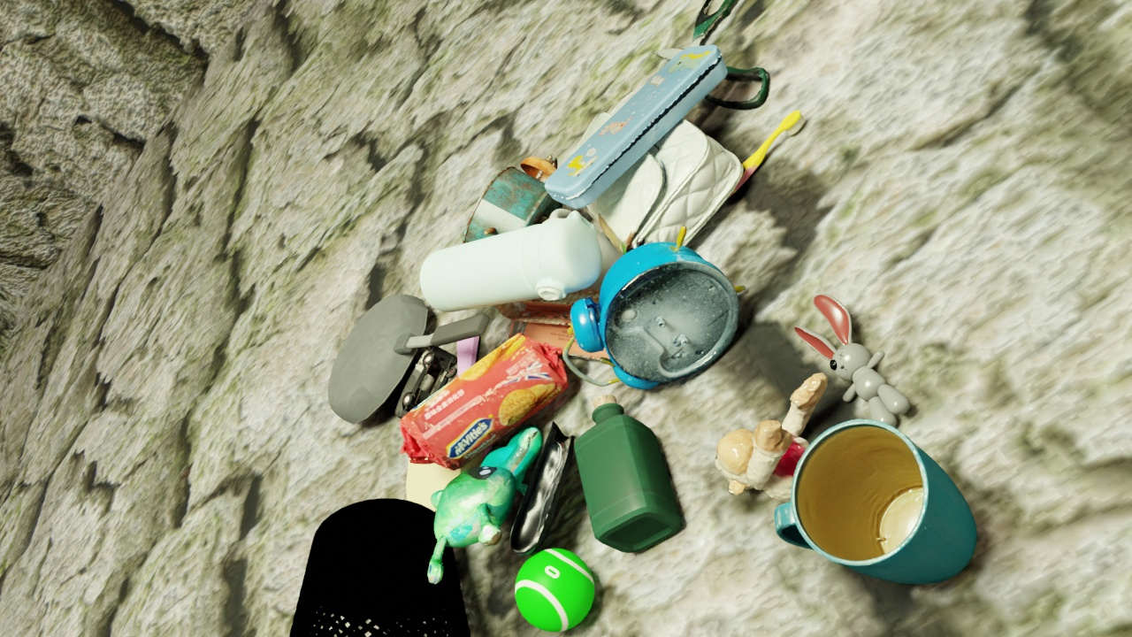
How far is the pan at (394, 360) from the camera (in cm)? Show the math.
Edges: (424, 301), (343, 419)
Actual size ≈ 16.5 cm
Size in the image = √((424 - 343)² + (419 - 301)²) = 143 px
Focal length ≈ 810 px
Depth = focal length · actual size / size in the image = 810 · 16.5 / 143 = 93.5 cm
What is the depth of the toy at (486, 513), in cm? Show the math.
Edges: (537, 428), (430, 583)
Actual size ≈ 16.9 cm
Size in the image = √((537 - 430)² + (583 - 428)²) = 188 px
Depth = focal length · actual size / size in the image = 810 · 16.9 / 188 = 72.8 cm
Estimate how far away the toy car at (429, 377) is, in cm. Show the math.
Edges: (440, 347), (399, 417)
Actual size ≈ 9.3 cm
Size in the image = √((440 - 399)² + (417 - 347)²) = 81 px
Depth = focal length · actual size / size in the image = 810 · 9.3 / 81 = 93.0 cm
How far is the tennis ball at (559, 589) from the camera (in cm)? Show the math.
Edges: (554, 548), (554, 632)
Actual size ≈ 6.9 cm
Size in the image = 632 - 548 = 84 px
Depth = focal length · actual size / size in the image = 810 · 6.9 / 84 = 66.5 cm
